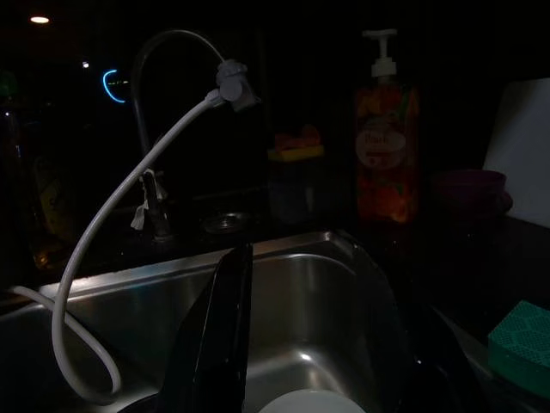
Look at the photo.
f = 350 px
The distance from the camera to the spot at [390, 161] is 18 inches.
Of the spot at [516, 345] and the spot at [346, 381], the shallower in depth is the spot at [516, 345].
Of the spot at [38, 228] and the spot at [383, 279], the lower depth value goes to the spot at [383, 279].
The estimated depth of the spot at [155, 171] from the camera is 20 inches.
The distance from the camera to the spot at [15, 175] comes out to 17 inches.
